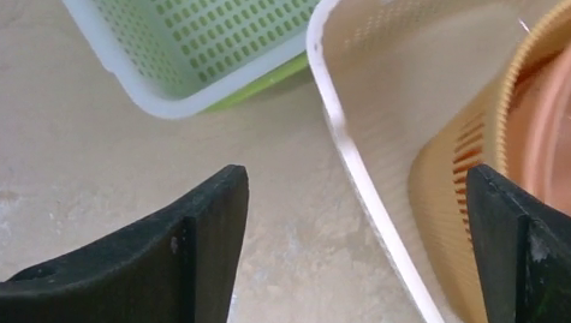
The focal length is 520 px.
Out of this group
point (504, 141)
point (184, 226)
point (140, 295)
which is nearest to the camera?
point (140, 295)

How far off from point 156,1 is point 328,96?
27.9cm

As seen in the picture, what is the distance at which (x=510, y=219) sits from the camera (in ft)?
0.332

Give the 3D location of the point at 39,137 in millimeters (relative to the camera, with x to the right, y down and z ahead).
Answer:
(-225, -24, 515)

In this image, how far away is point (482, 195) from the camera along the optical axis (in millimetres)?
125

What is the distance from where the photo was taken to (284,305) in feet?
1.609

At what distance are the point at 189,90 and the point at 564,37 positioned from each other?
35.2cm

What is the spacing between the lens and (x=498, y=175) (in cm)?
12.5

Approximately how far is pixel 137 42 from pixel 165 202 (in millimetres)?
148

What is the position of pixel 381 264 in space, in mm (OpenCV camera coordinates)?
(92, 97, 490)

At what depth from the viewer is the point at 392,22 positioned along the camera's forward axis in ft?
1.434

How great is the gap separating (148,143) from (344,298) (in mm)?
233

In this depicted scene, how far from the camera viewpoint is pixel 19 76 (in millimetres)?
521

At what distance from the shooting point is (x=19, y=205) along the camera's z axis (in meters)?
0.509

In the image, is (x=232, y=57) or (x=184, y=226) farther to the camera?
(x=232, y=57)

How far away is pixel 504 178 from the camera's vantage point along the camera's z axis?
12.2 cm

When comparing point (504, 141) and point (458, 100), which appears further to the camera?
point (458, 100)

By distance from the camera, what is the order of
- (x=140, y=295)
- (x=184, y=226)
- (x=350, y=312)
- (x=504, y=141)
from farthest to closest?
(x=350, y=312) > (x=504, y=141) > (x=184, y=226) > (x=140, y=295)

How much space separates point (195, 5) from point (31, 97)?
17.4cm

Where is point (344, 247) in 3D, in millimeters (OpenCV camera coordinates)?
(57, 81, 493)

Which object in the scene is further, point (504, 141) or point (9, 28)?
point (9, 28)

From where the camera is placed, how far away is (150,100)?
401mm

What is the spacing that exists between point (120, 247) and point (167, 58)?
0.421 metres
